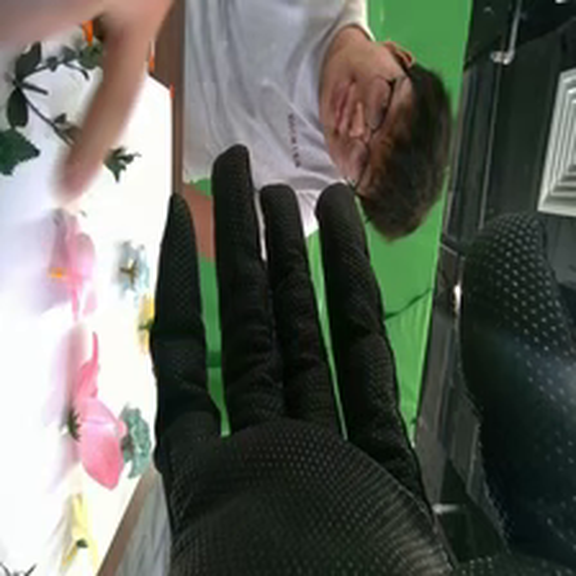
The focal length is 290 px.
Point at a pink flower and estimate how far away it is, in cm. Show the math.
Position in the image: (99, 435)
Edge pixels: (70, 421), (109, 409)
Span in the image = √((109 − 70)² + (421 − 409)²) = 41 px
Actual span ≈ 3.3 cm
Depth = focal length × actual span / span in the image = 290 × 3.3 / 41 = 23.3 cm
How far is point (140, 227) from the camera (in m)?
0.353
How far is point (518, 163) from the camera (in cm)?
203.9
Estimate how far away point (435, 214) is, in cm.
144.8
